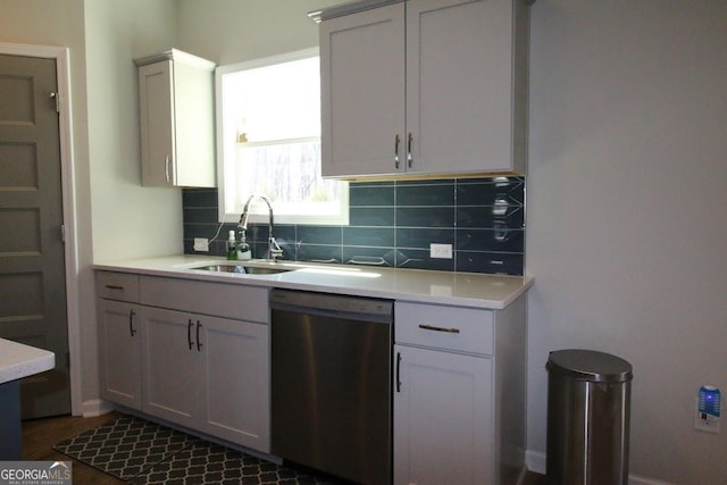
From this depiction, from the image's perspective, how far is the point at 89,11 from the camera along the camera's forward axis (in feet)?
9.44

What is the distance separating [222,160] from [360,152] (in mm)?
1341

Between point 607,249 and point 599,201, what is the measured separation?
22 cm

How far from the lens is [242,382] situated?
2396 mm

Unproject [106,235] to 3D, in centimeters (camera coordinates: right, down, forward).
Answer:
(-163, -4, 304)

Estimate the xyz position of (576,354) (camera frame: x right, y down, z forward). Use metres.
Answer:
(0.91, 0.48, 2.06)

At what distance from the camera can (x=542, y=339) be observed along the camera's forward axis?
2.30 meters

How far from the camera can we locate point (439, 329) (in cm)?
186

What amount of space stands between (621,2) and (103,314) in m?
3.21

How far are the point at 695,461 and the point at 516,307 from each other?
0.98 meters

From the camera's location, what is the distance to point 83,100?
9.50ft

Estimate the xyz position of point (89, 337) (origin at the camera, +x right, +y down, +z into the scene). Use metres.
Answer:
(-1.71, 0.59, 2.99)

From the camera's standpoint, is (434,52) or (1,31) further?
(1,31)

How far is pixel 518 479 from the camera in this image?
2164 mm

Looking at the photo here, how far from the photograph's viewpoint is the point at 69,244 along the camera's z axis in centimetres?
290

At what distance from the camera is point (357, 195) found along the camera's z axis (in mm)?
2777

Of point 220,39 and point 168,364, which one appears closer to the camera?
point 168,364

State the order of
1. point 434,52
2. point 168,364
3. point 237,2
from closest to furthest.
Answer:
point 434,52
point 168,364
point 237,2

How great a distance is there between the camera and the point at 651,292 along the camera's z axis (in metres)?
2.08

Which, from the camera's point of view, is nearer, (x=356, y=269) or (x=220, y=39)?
(x=356, y=269)

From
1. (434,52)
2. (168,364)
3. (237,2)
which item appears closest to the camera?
(434,52)

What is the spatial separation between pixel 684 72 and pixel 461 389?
157cm

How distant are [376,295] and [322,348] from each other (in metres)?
0.37
